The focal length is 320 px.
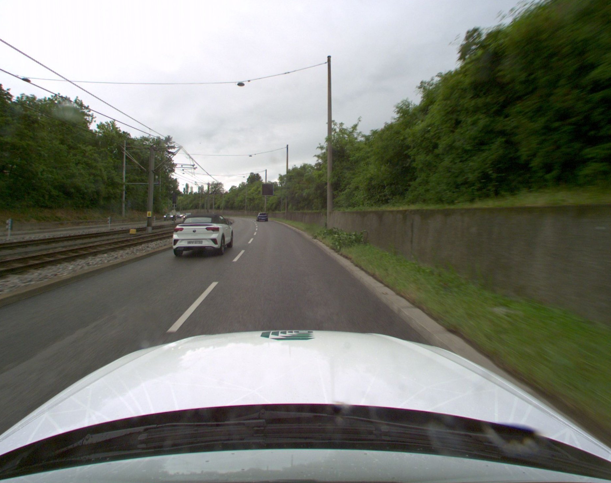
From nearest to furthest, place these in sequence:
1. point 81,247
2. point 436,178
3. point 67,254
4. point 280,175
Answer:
point 436,178
point 67,254
point 81,247
point 280,175

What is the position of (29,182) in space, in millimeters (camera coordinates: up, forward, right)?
(5820, 29941, -27911)

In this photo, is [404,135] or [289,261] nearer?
[289,261]

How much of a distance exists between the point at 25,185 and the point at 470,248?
34852 millimetres

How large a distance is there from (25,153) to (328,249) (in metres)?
30.6

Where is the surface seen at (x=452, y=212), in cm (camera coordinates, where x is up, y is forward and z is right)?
(59, 663, 292)

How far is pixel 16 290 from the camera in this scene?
5.78m

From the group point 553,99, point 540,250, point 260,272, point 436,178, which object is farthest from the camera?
point 436,178

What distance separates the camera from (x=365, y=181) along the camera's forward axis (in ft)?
50.9

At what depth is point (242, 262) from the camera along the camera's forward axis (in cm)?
975

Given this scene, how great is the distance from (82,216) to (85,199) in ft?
11.0

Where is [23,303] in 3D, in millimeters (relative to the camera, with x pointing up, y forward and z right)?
(-1087, 5503, -5066)

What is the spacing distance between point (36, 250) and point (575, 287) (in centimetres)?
1536

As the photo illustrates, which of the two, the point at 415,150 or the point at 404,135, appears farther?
the point at 404,135

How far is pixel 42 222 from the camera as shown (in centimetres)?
2814

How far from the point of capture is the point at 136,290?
6335mm

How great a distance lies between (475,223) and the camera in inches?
234

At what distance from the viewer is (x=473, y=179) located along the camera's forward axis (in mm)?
7940

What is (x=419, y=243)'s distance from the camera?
7923 millimetres

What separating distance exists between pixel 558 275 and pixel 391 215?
566 centimetres

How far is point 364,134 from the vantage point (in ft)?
42.7

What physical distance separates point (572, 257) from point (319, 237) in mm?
12210

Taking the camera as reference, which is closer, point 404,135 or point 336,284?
point 336,284
